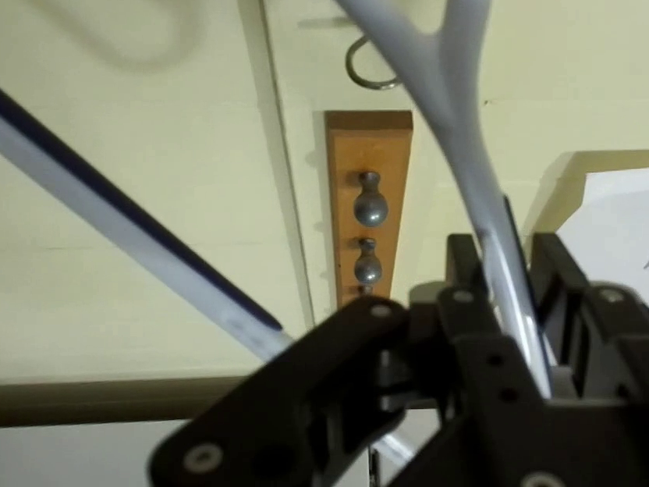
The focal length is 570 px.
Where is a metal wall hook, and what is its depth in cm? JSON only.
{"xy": [370, 203], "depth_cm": 30.0}
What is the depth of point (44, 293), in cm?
51.2
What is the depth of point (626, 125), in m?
0.35
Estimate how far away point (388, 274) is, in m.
0.43
